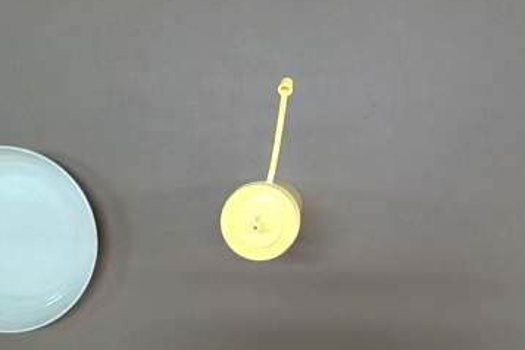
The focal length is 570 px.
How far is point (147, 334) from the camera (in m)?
0.624
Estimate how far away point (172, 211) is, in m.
0.614
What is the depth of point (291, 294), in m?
0.619
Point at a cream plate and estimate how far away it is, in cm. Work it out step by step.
Position in the image: (2, 237)
Opposite edges: (3, 146), (3, 331)
Span in pixels = 331 - 146 = 185 px
Real span ~ 19.8 cm
Distance from the camera = focal length * real span / span in pixels = 570 * 19.8 / 185 = 61.0 cm
